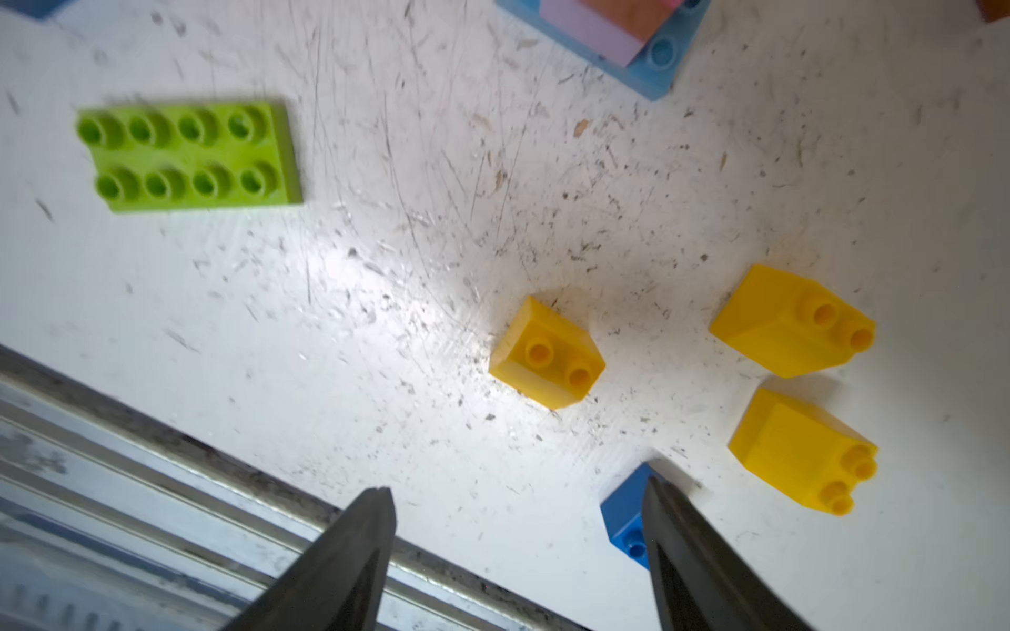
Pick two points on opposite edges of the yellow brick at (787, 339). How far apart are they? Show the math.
Physical span ~ 3.6 cm
Opposite edges: (767, 369), (824, 287)
Span in the image = sqrt((824 - 767)**2 + (369 - 287)**2) = 100 px
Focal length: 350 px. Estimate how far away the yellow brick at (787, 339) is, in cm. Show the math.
Distance from the camera = focal length * physical span / span in the image = 350 * 3.6 / 100 = 12.6 cm
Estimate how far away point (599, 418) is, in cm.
16.4
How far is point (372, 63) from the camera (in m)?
0.124
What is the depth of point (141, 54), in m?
0.121
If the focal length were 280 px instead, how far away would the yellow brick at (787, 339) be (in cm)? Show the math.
Distance from the camera = focal length * physical span / span in the image = 280 * 3.6 / 100 = 10.1 cm
